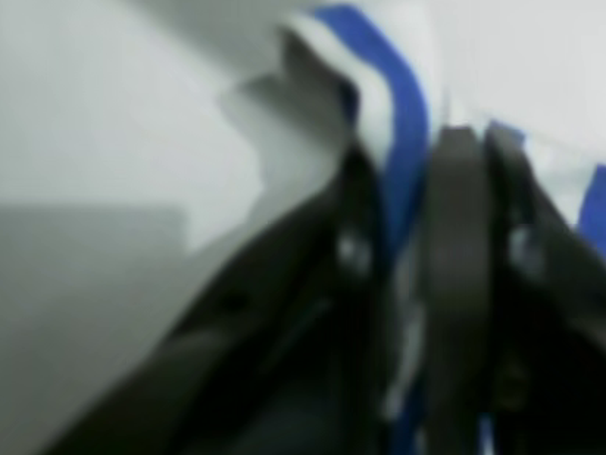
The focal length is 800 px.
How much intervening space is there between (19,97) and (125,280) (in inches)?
1.32

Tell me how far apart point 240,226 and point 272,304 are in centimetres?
4.4

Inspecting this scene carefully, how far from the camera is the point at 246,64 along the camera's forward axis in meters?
0.128

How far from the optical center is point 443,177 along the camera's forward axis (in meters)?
0.097

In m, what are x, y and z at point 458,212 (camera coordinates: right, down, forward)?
(0.019, -0.002, 0.094)

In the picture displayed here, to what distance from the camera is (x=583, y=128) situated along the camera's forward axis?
0.392 ft

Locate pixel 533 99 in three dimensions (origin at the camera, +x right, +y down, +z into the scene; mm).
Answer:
(36, -20, 120)

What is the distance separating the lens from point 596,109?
11.9 cm

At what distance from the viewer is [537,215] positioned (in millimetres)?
94

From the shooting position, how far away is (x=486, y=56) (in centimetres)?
12.2

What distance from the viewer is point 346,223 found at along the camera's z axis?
94mm

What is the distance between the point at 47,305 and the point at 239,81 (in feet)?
0.150

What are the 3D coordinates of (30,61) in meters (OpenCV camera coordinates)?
(-0.042, -0.027, 0.134)

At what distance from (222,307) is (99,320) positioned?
0.162 ft

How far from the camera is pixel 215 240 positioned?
0.422 feet

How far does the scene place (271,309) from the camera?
85mm
